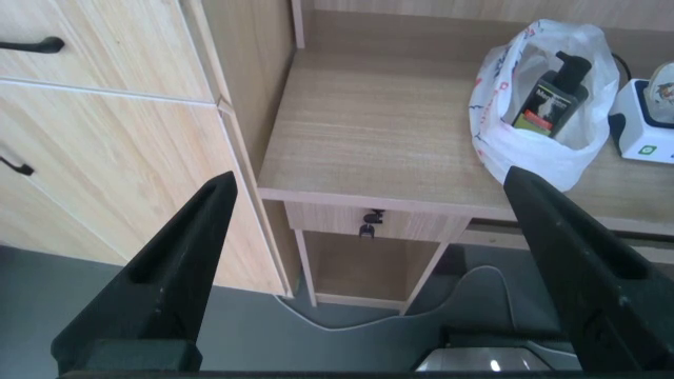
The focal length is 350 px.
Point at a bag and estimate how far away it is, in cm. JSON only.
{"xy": [537, 157], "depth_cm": 41.0}
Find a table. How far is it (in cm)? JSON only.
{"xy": [369, 136], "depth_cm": 51.8}
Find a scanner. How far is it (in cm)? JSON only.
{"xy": [637, 132], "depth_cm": 47.4}
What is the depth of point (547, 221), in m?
0.10
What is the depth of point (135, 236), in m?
0.80
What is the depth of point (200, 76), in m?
0.37
